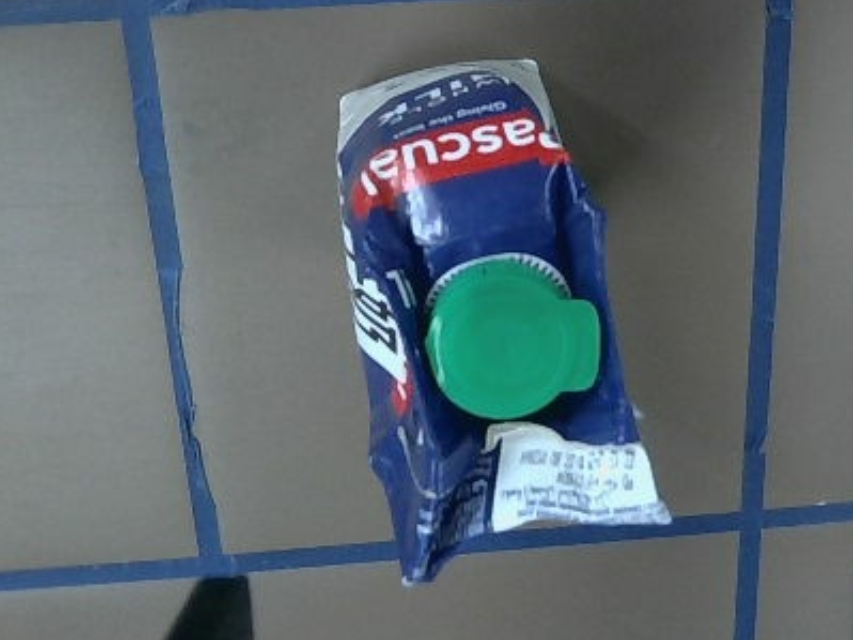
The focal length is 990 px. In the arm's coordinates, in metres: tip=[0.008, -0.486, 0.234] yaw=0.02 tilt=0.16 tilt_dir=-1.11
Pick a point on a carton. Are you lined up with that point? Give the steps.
Carton: at (484, 364)
Spot straight below the gripper: (515, 450)
Offset right in the image ~ -0.006 m
Offset up in the image ~ 0.020 m
Image right, in the arm's axes = (cos(yaw), sin(yaw)) = (cos(0.02), sin(0.02)) = (1.000, 0.020)
Image up, in the arm's axes = (-sin(yaw), cos(yaw)) = (-0.020, 1.000)
Move = offset right * image right + offset up * image up = -0.006 * (1.000, 0.020) + 0.020 * (-0.020, 1.000) = (-0.006, 0.020) m
Target = tip + move = (0.008, -0.486) + (-0.006, 0.020) = (0.002, -0.466) m
Distance to move = sqrt((-0.006)**2 + 0.020**2) = 0.021 m
Lined up (within 0.02 m)? 0.021 >= 0.02, so no
